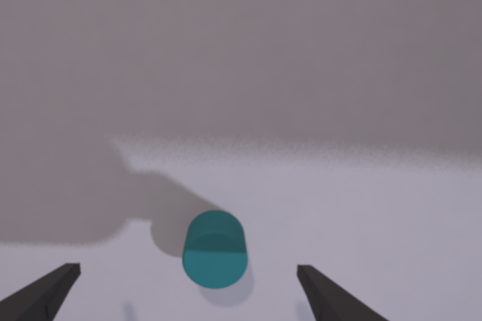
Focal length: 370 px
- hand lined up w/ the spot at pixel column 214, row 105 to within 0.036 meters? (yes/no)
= no
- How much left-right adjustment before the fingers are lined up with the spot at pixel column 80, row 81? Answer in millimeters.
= 54 to the left
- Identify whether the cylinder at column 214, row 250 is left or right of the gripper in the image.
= right
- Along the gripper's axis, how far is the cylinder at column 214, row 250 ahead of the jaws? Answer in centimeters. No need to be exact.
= 2
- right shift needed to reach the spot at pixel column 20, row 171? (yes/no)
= no
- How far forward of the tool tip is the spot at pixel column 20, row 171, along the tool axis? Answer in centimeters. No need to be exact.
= 5
